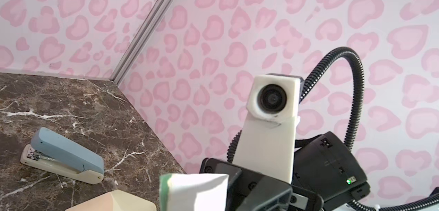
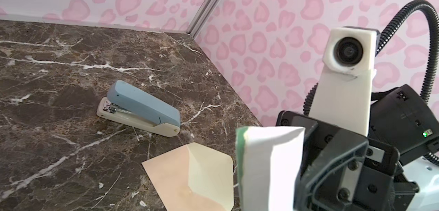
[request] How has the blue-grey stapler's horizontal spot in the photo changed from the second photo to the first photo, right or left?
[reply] left
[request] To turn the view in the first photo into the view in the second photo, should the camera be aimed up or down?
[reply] down
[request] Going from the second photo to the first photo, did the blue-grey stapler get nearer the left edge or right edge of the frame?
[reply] left edge
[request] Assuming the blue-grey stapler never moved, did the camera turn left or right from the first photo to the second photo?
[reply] left
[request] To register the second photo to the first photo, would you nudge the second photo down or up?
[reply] down
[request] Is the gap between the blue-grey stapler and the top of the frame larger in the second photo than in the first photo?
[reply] no
